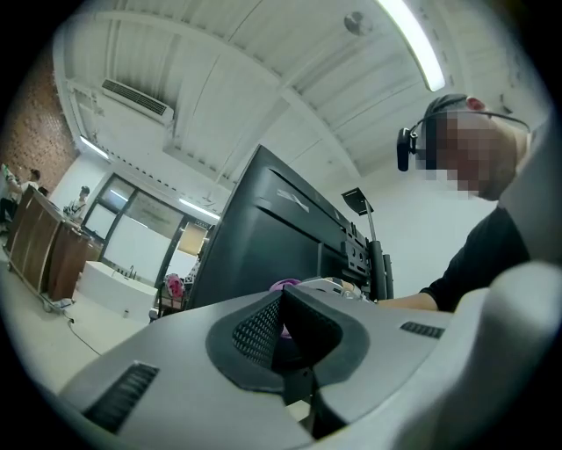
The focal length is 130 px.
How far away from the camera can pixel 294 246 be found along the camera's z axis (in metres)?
0.33

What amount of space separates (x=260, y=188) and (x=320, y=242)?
24.6 cm

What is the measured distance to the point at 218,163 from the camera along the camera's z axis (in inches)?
76.07

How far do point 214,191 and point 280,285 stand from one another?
2.48 m

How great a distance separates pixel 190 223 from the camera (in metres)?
3.24

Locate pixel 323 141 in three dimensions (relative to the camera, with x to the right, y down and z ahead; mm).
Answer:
(498, -1000, 1408)

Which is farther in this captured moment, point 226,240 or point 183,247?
point 183,247

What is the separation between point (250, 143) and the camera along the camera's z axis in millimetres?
1583

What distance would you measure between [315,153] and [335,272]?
1.60 metres

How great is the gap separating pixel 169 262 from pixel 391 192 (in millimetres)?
4563

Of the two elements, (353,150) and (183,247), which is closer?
(353,150)

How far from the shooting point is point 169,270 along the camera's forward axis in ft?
8.83

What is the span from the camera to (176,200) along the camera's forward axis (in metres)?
2.85

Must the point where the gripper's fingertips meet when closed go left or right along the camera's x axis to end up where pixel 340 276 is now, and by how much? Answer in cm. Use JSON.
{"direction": "right", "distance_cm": 19.5}

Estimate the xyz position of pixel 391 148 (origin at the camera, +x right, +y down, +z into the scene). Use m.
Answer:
(1.344, -0.947, 1.224)

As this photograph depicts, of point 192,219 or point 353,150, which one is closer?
point 353,150

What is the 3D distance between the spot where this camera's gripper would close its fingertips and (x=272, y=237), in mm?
188

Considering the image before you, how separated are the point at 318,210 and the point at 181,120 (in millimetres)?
2240

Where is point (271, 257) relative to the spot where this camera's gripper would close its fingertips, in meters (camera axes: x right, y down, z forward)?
(-0.030, 0.018, 0.167)

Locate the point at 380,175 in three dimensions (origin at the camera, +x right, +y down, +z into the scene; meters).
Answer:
(1.193, -0.600, 1.336)

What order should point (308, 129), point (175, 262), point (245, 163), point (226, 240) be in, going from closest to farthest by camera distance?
point (226, 240)
point (308, 129)
point (245, 163)
point (175, 262)

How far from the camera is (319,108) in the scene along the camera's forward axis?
1088mm

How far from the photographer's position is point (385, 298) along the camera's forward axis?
13.39 inches

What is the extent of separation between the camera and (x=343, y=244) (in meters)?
0.35

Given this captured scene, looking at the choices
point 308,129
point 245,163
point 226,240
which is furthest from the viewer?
point 245,163

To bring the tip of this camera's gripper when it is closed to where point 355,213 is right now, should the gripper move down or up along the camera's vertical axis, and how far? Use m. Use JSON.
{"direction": "up", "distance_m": 0.193}

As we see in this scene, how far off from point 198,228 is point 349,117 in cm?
398.3
